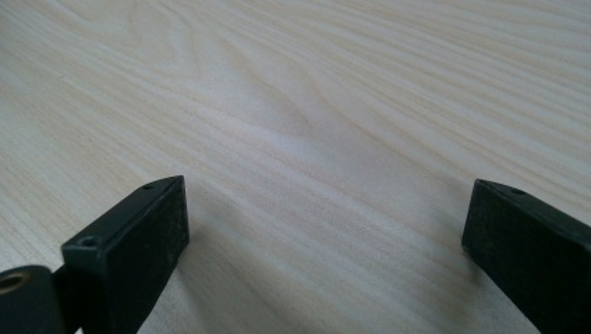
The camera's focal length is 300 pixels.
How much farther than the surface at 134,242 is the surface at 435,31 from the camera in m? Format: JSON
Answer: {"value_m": 0.087}
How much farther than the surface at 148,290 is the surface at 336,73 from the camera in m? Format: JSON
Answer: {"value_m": 0.069}
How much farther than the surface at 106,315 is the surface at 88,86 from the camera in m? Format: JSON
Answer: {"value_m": 0.077}
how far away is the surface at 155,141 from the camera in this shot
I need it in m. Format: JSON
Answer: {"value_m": 0.117}
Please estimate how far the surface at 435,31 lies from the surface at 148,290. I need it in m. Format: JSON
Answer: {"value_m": 0.159}
